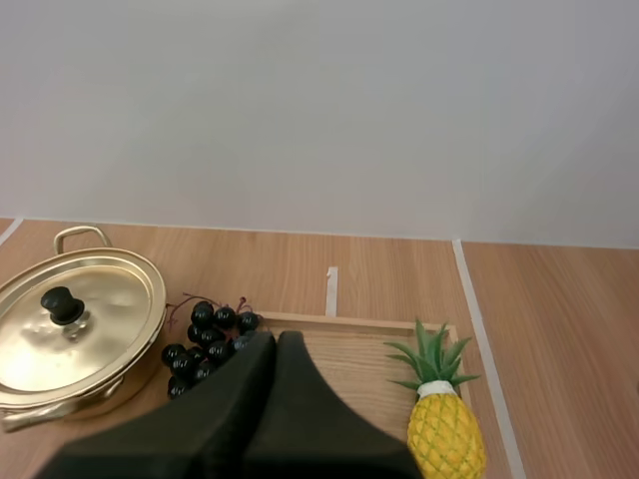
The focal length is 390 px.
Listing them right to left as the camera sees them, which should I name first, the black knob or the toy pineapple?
The toy pineapple
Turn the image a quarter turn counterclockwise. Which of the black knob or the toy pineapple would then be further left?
The black knob
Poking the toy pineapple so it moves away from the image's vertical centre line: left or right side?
Left
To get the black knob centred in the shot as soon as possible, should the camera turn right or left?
Left
